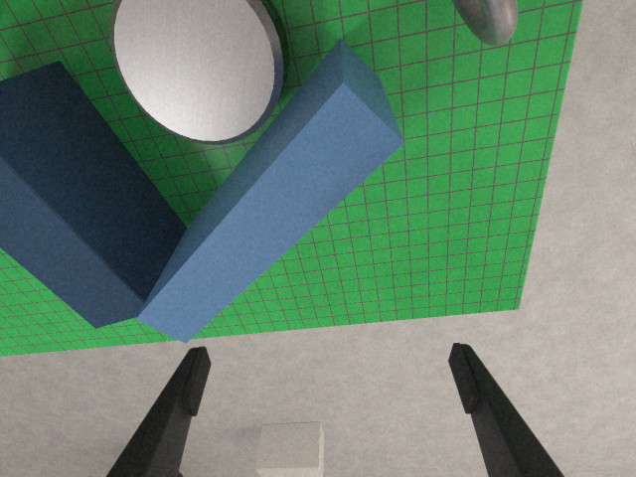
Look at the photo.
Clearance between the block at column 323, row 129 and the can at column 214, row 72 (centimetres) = 0.6
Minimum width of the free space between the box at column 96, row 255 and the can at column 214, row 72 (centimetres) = 4.4
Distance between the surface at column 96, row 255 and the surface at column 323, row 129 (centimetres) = 14.6
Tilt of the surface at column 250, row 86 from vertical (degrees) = 90
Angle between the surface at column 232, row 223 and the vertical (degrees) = 90
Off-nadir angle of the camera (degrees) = 37
